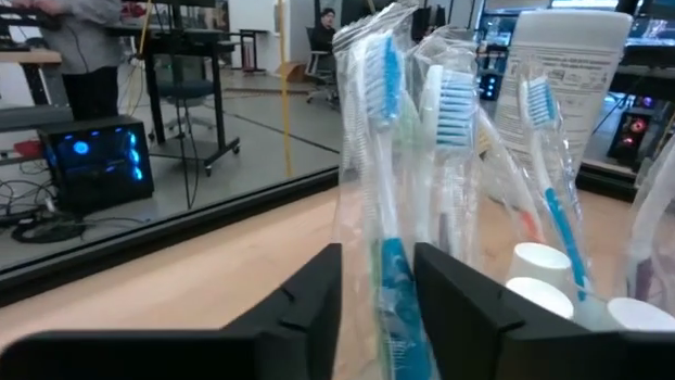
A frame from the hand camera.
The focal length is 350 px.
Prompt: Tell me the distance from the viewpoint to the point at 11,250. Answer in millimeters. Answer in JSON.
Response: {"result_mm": 1645}

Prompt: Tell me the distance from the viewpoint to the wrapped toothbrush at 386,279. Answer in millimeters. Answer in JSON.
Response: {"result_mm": 108}

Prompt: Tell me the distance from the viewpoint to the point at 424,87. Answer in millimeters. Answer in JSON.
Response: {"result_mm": 118}

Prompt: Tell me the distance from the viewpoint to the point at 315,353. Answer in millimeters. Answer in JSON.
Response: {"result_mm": 65}

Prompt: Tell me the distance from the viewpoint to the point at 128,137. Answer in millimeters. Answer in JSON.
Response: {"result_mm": 2047}

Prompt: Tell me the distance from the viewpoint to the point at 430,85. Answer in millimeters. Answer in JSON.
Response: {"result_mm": 118}

